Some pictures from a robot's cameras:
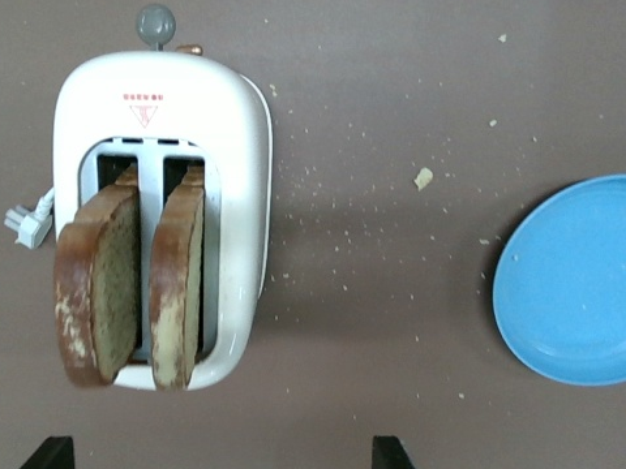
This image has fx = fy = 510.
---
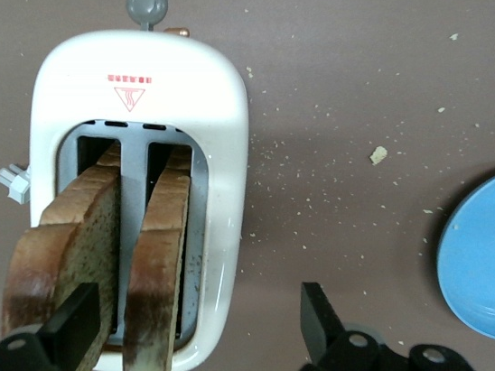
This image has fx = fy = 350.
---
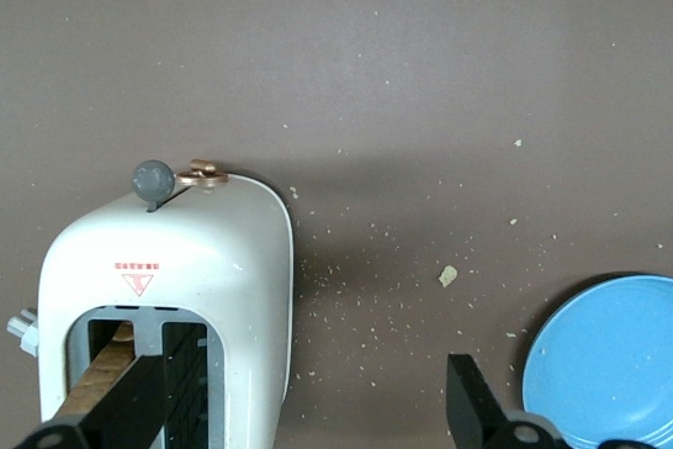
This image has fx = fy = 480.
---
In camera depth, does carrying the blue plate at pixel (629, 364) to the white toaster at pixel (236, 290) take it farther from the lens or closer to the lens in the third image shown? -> Closer
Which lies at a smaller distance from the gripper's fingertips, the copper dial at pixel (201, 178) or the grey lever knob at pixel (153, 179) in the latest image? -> The grey lever knob
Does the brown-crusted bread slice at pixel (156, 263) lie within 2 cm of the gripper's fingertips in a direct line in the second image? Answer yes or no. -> No
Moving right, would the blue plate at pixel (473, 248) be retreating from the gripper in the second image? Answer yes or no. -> Yes
